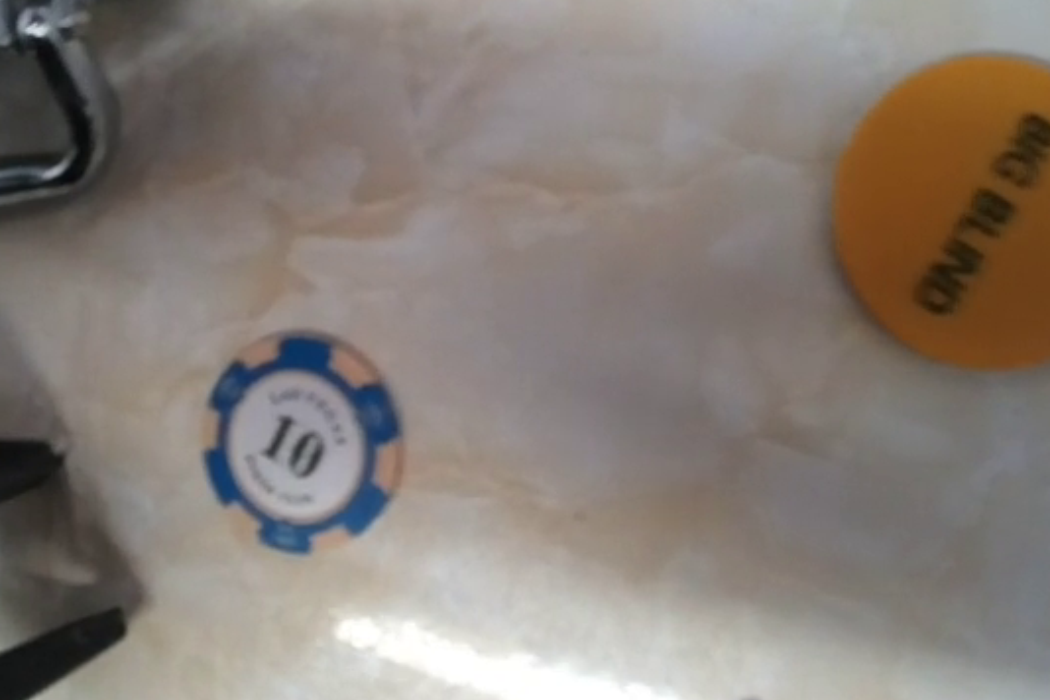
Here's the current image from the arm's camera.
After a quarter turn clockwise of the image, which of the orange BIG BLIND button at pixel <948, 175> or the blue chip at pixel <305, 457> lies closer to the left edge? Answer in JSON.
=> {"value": "the blue chip"}
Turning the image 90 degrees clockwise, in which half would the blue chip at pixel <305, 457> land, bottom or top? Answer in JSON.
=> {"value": "top"}
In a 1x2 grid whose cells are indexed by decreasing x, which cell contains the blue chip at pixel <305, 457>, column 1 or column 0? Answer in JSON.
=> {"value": "column 1"}
